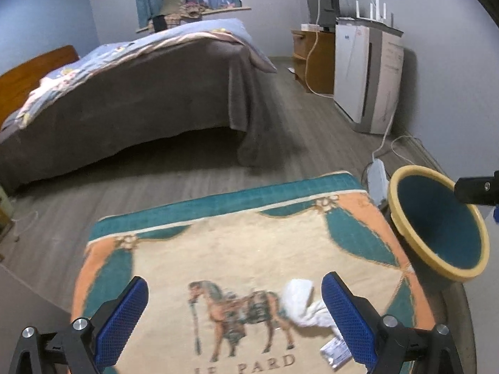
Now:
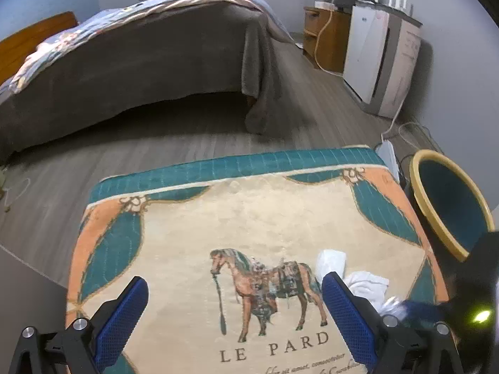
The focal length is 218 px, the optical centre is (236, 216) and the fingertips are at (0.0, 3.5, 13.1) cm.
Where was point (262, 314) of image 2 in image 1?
[232, 337]
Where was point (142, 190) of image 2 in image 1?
[133, 230]
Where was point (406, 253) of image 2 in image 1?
[380, 275]
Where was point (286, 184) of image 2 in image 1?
[258, 219]
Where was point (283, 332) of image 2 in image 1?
[251, 354]
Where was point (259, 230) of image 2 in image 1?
[233, 264]
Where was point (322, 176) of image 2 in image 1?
[294, 209]
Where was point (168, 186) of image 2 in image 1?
[155, 226]
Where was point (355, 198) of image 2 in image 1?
[327, 226]
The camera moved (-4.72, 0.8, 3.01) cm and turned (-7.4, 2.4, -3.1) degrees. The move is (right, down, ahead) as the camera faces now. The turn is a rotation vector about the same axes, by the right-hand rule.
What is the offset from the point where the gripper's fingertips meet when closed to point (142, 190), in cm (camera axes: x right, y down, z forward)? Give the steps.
Same point in image 1: (133, 230)
Lens distortion: too large to triangulate
Depth ≈ 29.4 cm
Right of the camera ≈ -13.5 cm
Down from the camera ≈ -3.8 cm
From the fingertips = (right, down, depth) - fingertips = (-13.5, -3.8, 29.4) - (0.0, 3.5, 13.1) = (-13.5, -7.3, 16.3) cm
If I closed now, would that point be between the fingertips? no
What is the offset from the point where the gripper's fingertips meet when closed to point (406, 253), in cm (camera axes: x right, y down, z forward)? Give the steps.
Same point in image 1: (380, 275)
Lens distortion: too large to triangulate
Depth ≈ 21.8 cm
Right of the camera ≈ 22.3 cm
Down from the camera ≈ 4.8 cm
From the fingertips = (right, down, depth) - fingertips = (22.3, 4.8, 21.8) - (0.0, 3.5, 13.1) = (22.3, 1.3, 8.7) cm
If I closed now, would that point be between the fingertips? no
